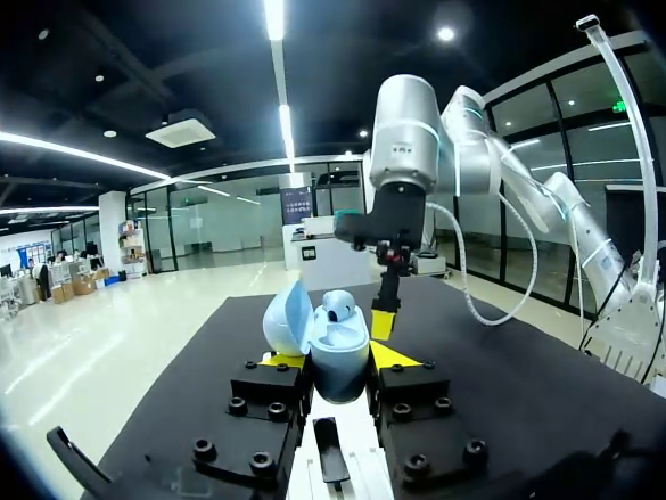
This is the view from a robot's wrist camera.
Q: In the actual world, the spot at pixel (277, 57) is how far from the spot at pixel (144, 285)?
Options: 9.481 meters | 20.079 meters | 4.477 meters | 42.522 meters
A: 4.477 meters
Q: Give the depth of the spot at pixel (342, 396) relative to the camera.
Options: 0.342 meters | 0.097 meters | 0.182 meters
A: 0.097 meters
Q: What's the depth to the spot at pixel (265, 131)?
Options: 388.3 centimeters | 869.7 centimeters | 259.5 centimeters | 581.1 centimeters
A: 388.3 centimeters
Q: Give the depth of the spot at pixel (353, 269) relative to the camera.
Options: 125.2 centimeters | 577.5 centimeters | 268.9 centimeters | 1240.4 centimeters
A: 268.9 centimeters
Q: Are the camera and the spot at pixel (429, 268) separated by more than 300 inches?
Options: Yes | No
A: No
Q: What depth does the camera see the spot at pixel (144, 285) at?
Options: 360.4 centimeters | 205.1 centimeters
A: 360.4 centimeters
